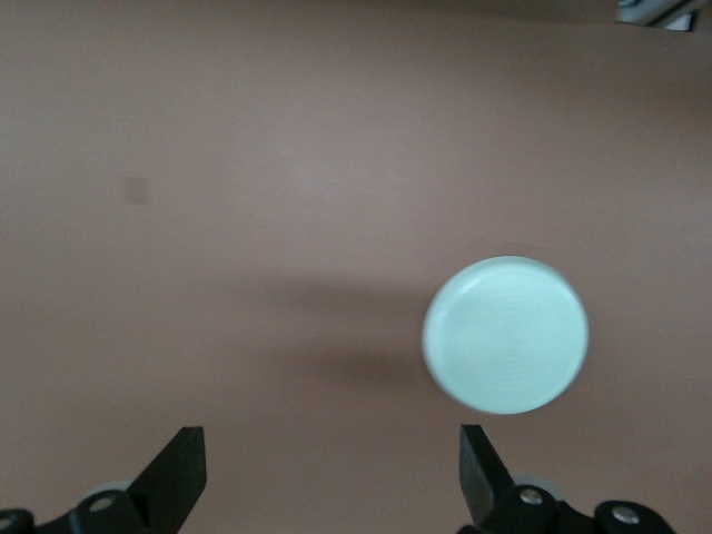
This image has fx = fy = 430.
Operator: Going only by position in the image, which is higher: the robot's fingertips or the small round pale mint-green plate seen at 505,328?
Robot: the small round pale mint-green plate seen at 505,328
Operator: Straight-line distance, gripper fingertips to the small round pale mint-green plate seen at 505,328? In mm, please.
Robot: 336 millimeters
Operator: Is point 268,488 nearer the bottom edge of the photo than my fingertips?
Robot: yes
